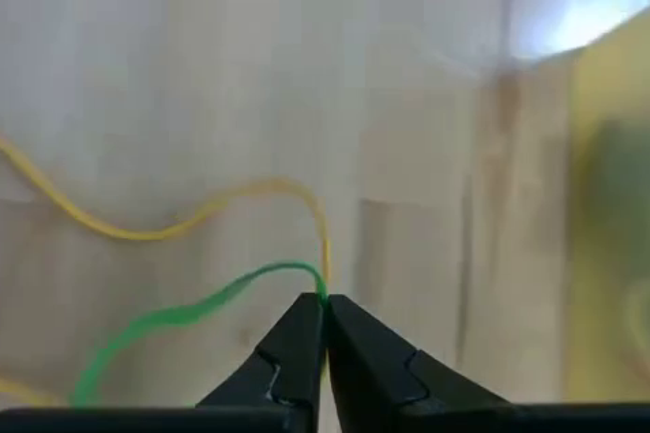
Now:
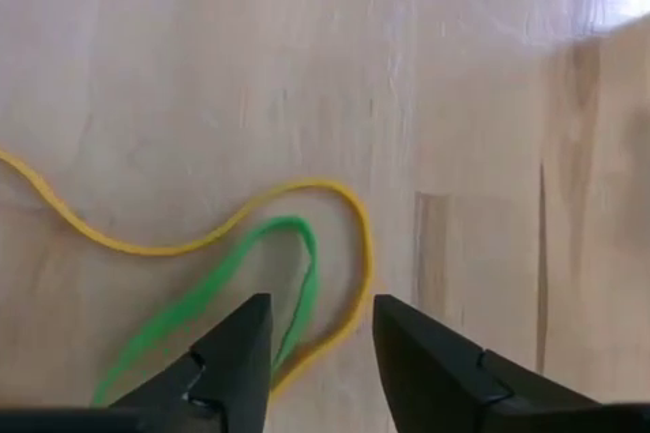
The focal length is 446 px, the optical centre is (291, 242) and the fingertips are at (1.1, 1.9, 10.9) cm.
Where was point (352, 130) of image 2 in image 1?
[307, 139]
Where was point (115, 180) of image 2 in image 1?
[94, 171]
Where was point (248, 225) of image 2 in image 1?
[219, 216]
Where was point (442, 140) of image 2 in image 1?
[383, 154]
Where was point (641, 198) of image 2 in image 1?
[550, 207]
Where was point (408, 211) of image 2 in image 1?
[353, 215]
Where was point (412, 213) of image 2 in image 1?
[356, 216]
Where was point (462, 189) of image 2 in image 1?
[398, 198]
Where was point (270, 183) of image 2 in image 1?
[237, 181]
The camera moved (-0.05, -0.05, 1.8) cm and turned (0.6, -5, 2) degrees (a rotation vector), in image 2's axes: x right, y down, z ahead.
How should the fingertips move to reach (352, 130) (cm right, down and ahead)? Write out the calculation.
Same point in image 1: (307, 139)
Lens distortion: small
Without the rotation = (307, 139) rotated by (-0.6, 5, -2) degrees = (343, 142)
Parallax in y = 142 - 130 = 12 px
Pixels from centre = 142 - 242 = -100 px
Depth = (focal length * move down - pixels from centre * move ahead) / parallax = (446 * (-0.05) - (-100) * 1.8) / 12 = (-22.3 - (-180)) / 12 = 157.7 / 12 = 13.1 cm
Right of the camera = (x - centre x) * depth / focal length = (352 - 291) * 13.1 / 446 = 1.8 cm
Down from the camera = (y - centre y) * depth / focal length = (130 - 242) * 13.1 / 446 = -3.3 cm
Offset = (right, down, depth) - fingertips = (1.8, -3.3, 13.1) - (1.1, 1.9, 10.9) = (0.7, -5.2, 2.2) cm
Between the fingers? no
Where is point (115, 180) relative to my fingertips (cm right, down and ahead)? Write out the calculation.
Same point in image 1: (94, 171)
Lens distortion: small
Without the rotation = (94, 171) rotated by (-0.6, 5, -2) degrees = (137, 184)
Parallax in x = 137 - 115 = 22 px
Pixels from centre = 137 - 291 = -154 px
Depth = (focal length * move right - pixels from centre * move ahead) / parallax = (446 * (-0.05) - (-154) * 1.8) / 22 = (-22.3 - (-277.2)) / 22 = 254.9 / 22 = 11.6 cm
Right of the camera = (x - centre x) * depth / focal length = (115 - 291) * 11.6 / 446 = -4.6 cm
Down from the camera = (y - centre y) * depth / focal length = (180 - 242) * 11.6 / 446 = -1.6 cm
Offset = (right, down, depth) - fingertips = (-4.6, -1.6, 11.6) - (1.1, 1.9, 10.9) = (-5.7, -3.5, 0.7) cm
Between the fingers? no
